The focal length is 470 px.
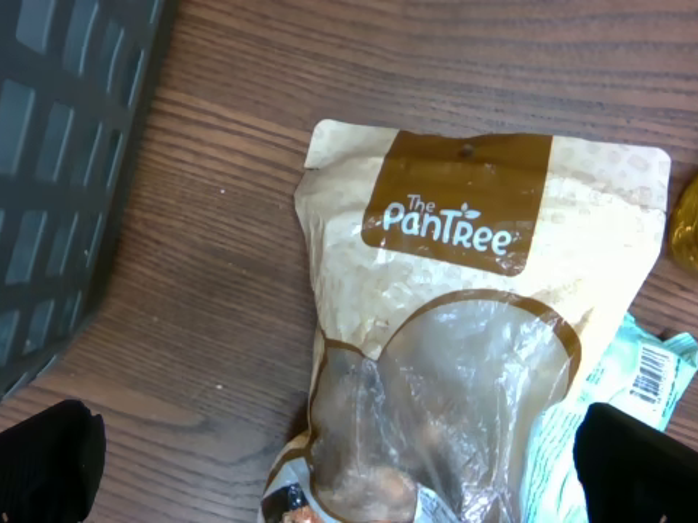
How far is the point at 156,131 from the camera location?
247 mm

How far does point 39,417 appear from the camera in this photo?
3.08 inches

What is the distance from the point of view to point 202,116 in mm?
246

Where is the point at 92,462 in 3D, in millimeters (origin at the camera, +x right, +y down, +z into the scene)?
(-51, 40, 90)

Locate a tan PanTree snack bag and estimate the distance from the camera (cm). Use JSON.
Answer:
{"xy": [467, 321], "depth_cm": 19.7}

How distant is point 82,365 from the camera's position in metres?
0.26

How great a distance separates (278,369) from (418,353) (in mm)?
90

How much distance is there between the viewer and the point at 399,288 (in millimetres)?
204

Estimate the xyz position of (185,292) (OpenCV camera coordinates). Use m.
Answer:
(-0.089, 0.017, 0.252)

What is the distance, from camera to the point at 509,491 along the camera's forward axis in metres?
0.19

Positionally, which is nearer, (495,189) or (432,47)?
(495,189)

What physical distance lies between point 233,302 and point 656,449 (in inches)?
8.19

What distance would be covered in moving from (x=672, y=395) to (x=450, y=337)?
11.4cm

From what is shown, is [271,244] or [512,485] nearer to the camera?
[512,485]

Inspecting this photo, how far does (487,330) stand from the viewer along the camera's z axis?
195 millimetres

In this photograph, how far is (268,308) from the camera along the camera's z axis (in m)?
0.25

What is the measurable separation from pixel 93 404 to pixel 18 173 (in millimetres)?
168
